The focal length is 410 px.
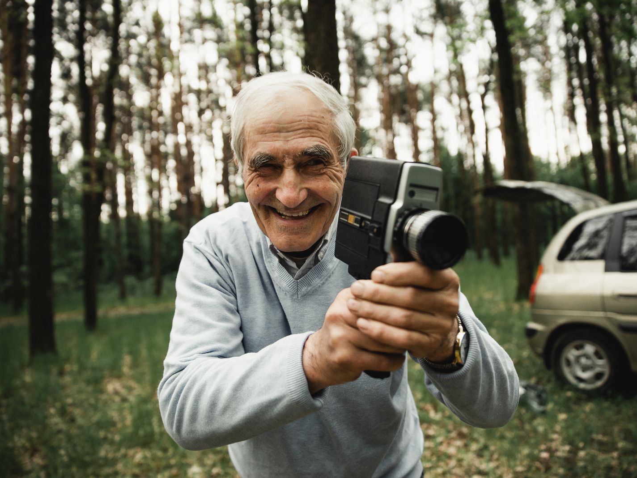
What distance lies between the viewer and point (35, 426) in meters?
4.75

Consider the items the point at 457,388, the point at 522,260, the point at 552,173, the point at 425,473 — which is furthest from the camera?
the point at 552,173

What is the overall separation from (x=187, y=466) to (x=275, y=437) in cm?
320

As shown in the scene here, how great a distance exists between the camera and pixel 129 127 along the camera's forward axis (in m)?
22.1

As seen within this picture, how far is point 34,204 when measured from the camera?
7523 millimetres

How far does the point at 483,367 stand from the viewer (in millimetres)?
1074

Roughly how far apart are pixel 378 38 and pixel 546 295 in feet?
56.4

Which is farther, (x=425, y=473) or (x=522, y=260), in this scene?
(x=522, y=260)

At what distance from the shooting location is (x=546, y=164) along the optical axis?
110ft

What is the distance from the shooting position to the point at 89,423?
15.7 feet

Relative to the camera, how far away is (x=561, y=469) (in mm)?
3339

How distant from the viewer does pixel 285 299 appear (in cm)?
138

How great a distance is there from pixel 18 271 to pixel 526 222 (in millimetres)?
19187

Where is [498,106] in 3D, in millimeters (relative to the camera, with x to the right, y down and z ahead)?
(9574, -7005, 21321)

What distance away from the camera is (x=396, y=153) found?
18.8 meters

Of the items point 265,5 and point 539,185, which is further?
point 265,5

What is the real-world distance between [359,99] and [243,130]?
20313 millimetres

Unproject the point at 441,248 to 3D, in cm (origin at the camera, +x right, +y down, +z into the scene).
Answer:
(26, 2, 84)

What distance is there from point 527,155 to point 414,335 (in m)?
27.7

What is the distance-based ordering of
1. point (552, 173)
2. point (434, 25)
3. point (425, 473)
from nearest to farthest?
point (425, 473) → point (434, 25) → point (552, 173)

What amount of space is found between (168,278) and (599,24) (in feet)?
83.5

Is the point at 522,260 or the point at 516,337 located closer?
the point at 516,337

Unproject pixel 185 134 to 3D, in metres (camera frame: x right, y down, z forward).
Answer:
(-5.68, -4.47, 17.56)
